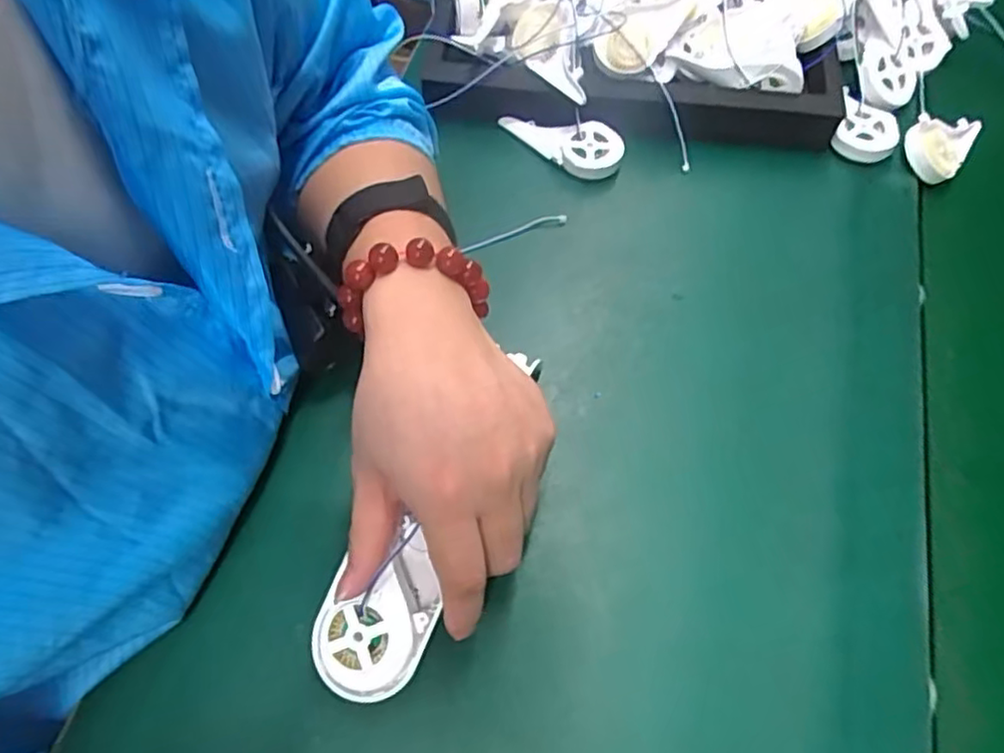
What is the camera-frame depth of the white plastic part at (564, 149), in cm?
48.0
